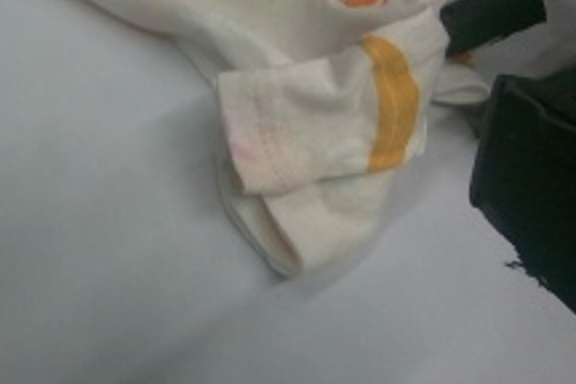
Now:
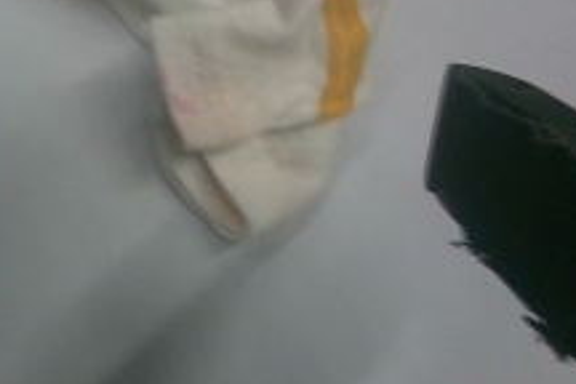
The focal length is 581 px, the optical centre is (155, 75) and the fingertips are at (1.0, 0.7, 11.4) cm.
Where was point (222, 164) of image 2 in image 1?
[279, 206]
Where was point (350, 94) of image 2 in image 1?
[401, 148]
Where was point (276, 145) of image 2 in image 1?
[328, 192]
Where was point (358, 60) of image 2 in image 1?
[409, 116]
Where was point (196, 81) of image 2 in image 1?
[256, 132]
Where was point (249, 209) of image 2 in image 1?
[301, 248]
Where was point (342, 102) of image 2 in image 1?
[392, 155]
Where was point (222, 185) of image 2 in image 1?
[278, 225]
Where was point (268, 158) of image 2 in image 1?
[320, 203]
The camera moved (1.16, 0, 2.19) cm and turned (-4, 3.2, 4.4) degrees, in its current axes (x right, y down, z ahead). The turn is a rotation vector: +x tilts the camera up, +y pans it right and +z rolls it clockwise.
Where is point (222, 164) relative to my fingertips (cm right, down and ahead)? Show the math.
In image 1: (279, 206)
Lens distortion: small
Without the rotation = (279, 206) rotated by (4, -3.2, -4.4) degrees = (252, 154)
Disparity in x = 252 - 222 = 30 px
Pixels from centre = 252 - 155 = 97 px
Depth = (focal length × move right - pixels from centre × move ahead) / disparity = (581 × 1.16 - 97 × 2.19) / 30 = (673.96 - 212.43) / 30 = 461.53 / 30 = 15.4 cm
Right of the camera = (x - centre x) × depth / focal length = (222 - 155) × 15.4 / 581 = 1.8 cm
Down from the camera = (y - centre y) × depth / focal length = (164 - 75) × 15.4 / 581 = 2.4 cm
From the fingertips = (right, down, depth) - fingertips = (1.8, 2.4, 15.4) - (1.0, 0.7, 11.4) = (0.8, 1.7, 4.0) cm
Between the fingers? no
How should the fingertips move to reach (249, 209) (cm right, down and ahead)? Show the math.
In image 1: (301, 248)
Lens distortion: small
Without the rotation = (301, 248) rotated by (4, -3.2, -4.4) degrees = (276, 193)
Disparity in x = 276 - 249 = 27 px
Pixels from centre = 276 - 155 = 121 px
Depth = (focal length × move right - pixels from centre × move ahead) / disparity = (581 × 1.16 - 121 × 2.19) / 27 = (673.96 - 264.99) / 27 = 408.97 / 27 = 15.1 cm
Right of the camera = (x - centre x) × depth / focal length = (249 - 155) × 15.1 / 581 = 2.4 cm
Down from the camera = (y - centre y) × depth / focal length = (209 - 75) × 15.1 / 581 = 3.5 cm
From the fingertips = (right, down, depth) - fingertips = (2.4, 3.5, 15.1) - (1.0, 0.7, 11.4) = (1.4, 2.8, 3.7) cm
Between the fingers? no
